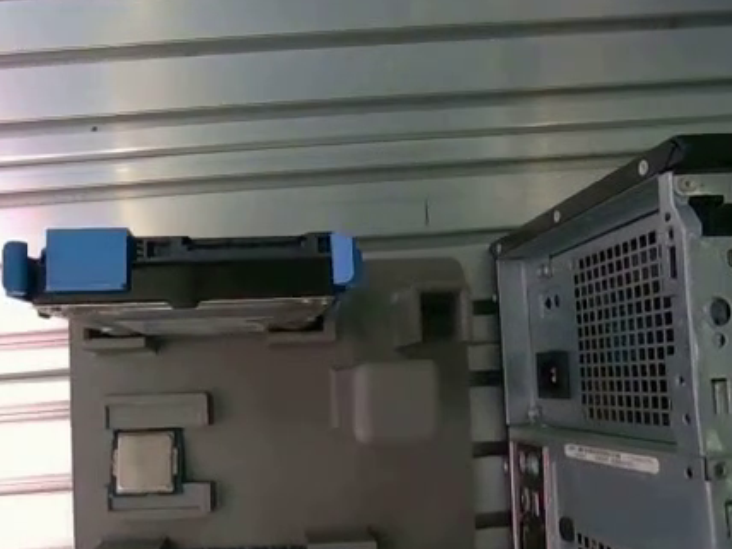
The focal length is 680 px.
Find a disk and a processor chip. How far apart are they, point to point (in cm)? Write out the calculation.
Disk: at (180, 271), depth ≈ 22.4 cm
Processor chip: at (147, 464), depth ≈ 35.8 cm
Gap in the image plane ≈ 9.2 cm
Depth gap = 35.8 - 22.4 = 13.4 cm
Distance = √(gap in the image plane² + depth gap²) = √(9.2² + 13.4²) = 16.3 cm
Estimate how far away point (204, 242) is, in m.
0.224
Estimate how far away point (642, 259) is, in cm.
26.1
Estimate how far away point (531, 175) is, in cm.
38.8
